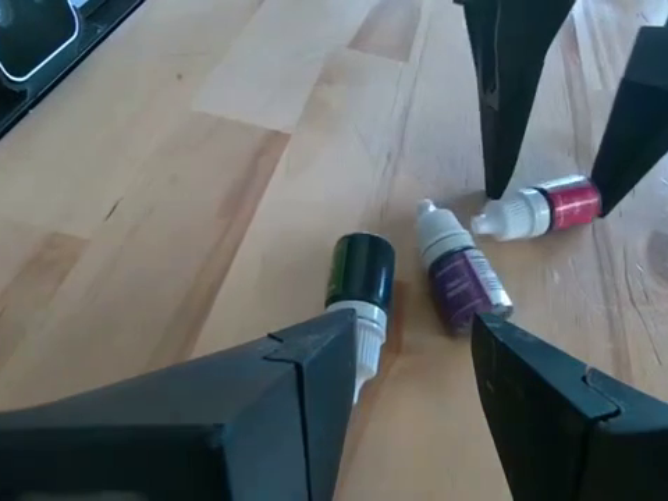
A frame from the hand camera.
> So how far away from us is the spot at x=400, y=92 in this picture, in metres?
Around 0.210 m.
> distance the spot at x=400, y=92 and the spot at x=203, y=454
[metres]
Around 0.199 m.
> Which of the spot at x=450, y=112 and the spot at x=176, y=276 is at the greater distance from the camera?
The spot at x=450, y=112.
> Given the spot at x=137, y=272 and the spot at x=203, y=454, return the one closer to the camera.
The spot at x=203, y=454.
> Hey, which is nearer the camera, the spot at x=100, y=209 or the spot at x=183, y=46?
The spot at x=100, y=209.
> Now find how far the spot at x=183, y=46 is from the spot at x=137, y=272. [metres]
Around 0.122 m.
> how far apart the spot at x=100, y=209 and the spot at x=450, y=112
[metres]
Around 0.148 m.
